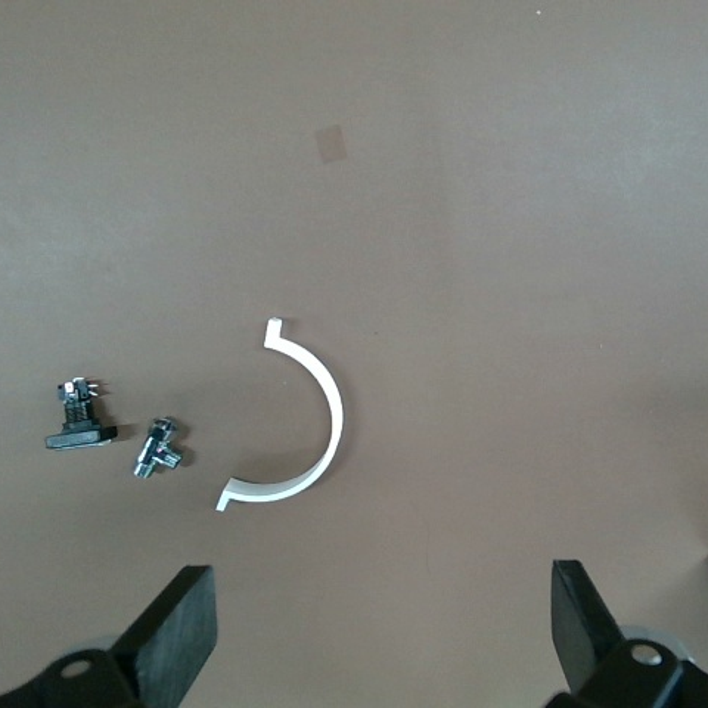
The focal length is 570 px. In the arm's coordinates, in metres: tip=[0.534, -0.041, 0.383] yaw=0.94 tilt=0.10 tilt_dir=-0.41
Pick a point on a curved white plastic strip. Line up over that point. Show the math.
Curved white plastic strip: at (238, 490)
Spot straight below the gripper: (402, 349)
Gap right in the image ≈ -0.161 m
Gap up in the image ≈ -0.131 m
Image right, in the arm's axes = (cos(yaw), sin(yaw)) = (cos(0.94), sin(0.94)) = (0.590, 0.808)
Image up, in the arm's axes = (-sin(yaw), cos(yaw)) = (-0.808, 0.590)
Move = gap right * image right + gap up * image up = -0.161 * (0.590, 0.808) + (-0.131) * (-0.808, 0.590) = (0.011, -0.207) m
Target = tip + move = (0.534, -0.041) + (0.011, -0.207) = (0.545, -0.248) m
Distance to move = sqrt(0.011^2 + (-0.207)^2) = 0.207 m
Lined up before the move (within 0.02 m)? 0.207 >= 0.02, so no
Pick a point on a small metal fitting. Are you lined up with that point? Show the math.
Small metal fitting: at (157, 450)
Spot straight below the gripper: (402, 349)
Gap right in the image ≈ -0.235 m
Gap up in the image ≈ -0.089 m
Image right, in the arm's axes = (cos(yaw), sin(yaw)) = (cos(0.94), sin(0.94)) = (0.590, 0.808)
Image up, in the arm's axes = (-sin(yaw), cos(yaw)) = (-0.808, 0.590)
Move = gap right * image right + gap up * image up = -0.235 * (0.590, 0.808) + (-0.089) * (-0.808, 0.590) = (-0.067, -0.242) m
Target = tip + move = (0.534, -0.041) + (-0.067, -0.242) = (0.467, -0.283) m
Distance to move = sqrt((-0.067)^2 + (-0.242)^2) = 0.251 m
Lined up (within 0.02 m)? 0.251 >= 0.02, so no
